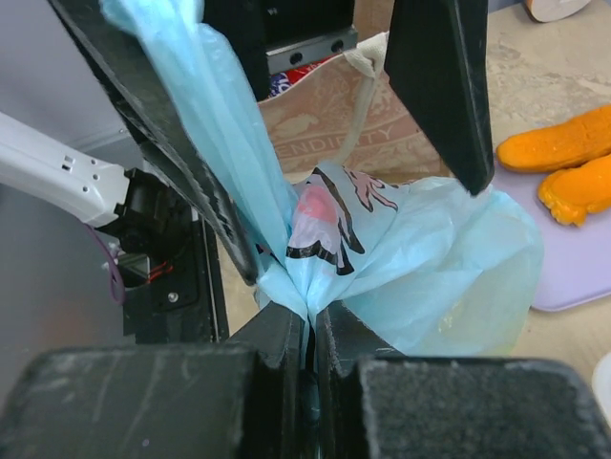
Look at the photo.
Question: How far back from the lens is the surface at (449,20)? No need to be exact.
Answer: 12 cm

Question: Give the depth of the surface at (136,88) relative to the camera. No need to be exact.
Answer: 10 cm

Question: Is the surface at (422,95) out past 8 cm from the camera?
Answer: Yes

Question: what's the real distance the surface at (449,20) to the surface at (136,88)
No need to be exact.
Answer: 10 cm

